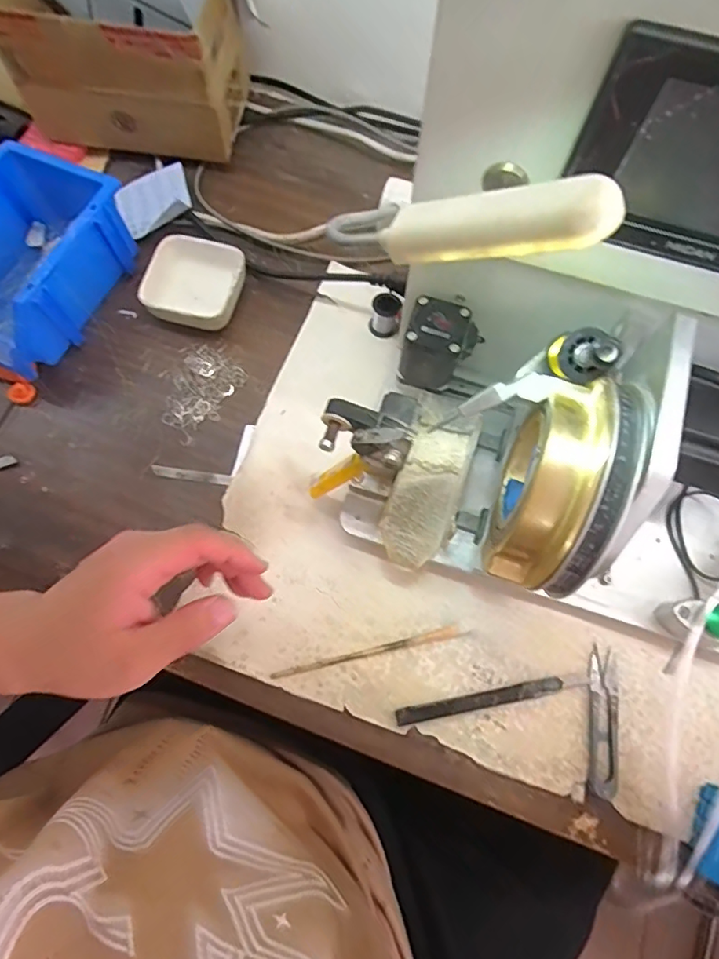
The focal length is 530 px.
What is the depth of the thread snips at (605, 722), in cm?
39.3
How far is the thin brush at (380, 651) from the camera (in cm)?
40.9
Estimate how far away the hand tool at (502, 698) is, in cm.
39.7
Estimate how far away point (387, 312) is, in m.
0.473
